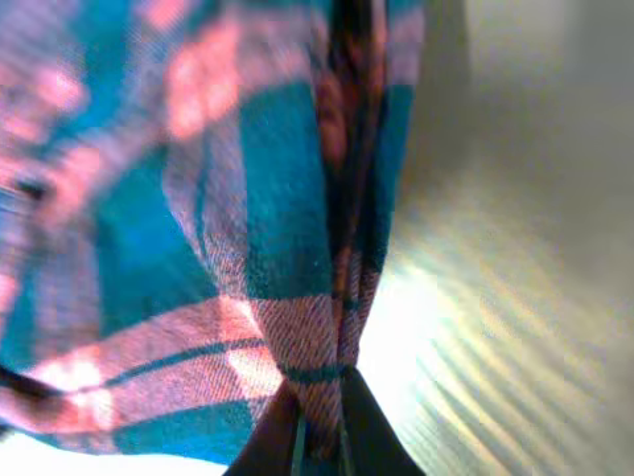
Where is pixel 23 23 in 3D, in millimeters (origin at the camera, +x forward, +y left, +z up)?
(189, 132, 96)

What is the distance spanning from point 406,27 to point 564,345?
0.14 m

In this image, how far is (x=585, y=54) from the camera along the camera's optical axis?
0.509 ft

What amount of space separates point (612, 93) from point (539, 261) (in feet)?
0.22

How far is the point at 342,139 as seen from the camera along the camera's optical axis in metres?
0.15

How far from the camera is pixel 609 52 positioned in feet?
0.50

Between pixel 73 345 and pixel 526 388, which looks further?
pixel 73 345

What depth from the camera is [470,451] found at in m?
0.18

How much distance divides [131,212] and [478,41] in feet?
0.52

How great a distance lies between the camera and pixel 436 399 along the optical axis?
0.18 metres

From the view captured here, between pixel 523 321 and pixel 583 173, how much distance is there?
0.06 m

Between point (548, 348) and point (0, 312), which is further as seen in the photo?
point (0, 312)

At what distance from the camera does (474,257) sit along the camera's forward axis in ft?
0.56

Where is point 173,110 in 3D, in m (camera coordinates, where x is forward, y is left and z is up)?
(0.175, 0.059, 0.052)

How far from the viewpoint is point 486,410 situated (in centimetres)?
17.7

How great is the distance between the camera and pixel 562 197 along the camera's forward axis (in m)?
0.16

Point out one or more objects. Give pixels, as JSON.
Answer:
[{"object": "plaid garment", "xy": [192, 198]}]

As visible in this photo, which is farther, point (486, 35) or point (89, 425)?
point (89, 425)
